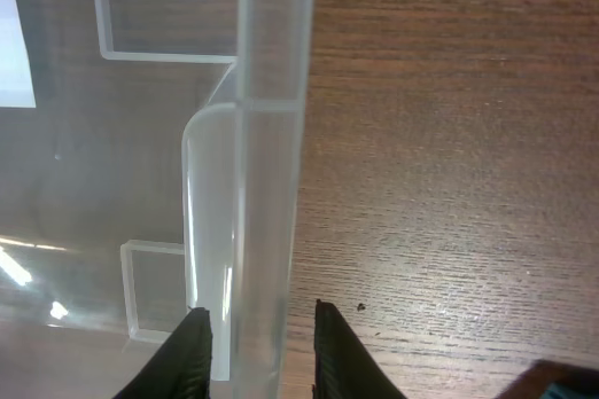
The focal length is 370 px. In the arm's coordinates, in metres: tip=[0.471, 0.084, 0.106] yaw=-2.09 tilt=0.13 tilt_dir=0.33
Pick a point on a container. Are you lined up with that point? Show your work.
Container: at (101, 101)
Going straight down, the gripper lands at: (269, 187)
Offset right in the picture ≈ -0.089 m
Offset up in the picture ≈ 0.043 m
Picture right, in the arm's axes = (cos(yaw), sin(yaw)) = (cos(-2.09), sin(-2.09)) = (-0.496, -0.868)
Picture up, in the arm's axes = (-sin(yaw), cos(yaw)) = (0.868, -0.496)
Move = offset right · picture right + offset up · picture up = -0.089 · (-0.496, -0.868) + 0.043 · (0.868, -0.496) = (0.081, 0.056) m
New position = tip + move = (0.471, 0.084) + (0.081, 0.056) = (0.552, 0.140) m
Length of the move = √(0.081² + 0.056²) = 0.098 m
Lined up (within 0.02 m)? 0.098 ≥ 0.02, so no
